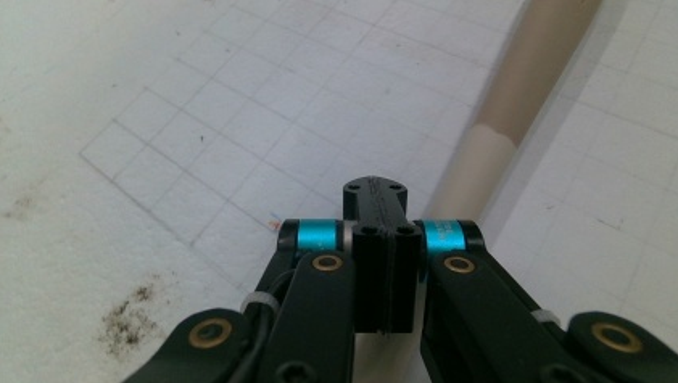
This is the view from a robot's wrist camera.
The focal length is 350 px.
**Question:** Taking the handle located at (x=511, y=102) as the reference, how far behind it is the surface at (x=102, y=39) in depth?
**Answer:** Approximately 5.1 cm

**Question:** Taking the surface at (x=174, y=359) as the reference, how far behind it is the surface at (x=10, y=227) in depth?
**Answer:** Approximately 8.6 cm

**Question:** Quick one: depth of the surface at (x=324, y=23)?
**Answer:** Approximately 15.9 cm

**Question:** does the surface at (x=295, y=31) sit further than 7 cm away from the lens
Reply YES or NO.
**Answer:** YES

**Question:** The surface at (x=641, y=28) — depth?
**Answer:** Approximately 13.4 cm

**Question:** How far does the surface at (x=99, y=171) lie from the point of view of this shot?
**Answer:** Approximately 14.0 cm

